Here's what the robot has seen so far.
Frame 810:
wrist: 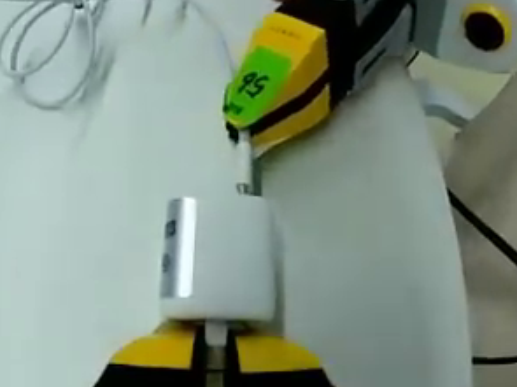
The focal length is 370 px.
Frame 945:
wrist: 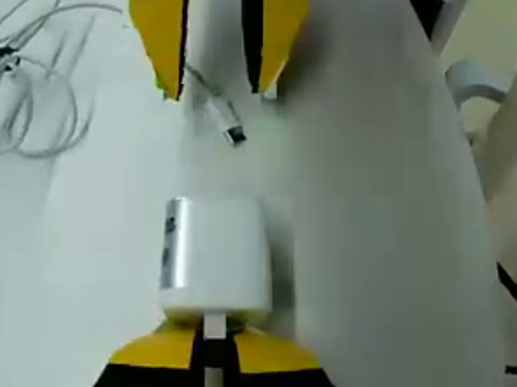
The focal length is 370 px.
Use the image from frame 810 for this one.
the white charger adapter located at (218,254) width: 1.3 in
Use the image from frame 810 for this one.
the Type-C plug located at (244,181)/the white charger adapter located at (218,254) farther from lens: the Type-C plug
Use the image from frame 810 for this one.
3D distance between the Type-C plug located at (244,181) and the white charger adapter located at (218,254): 1.5 in
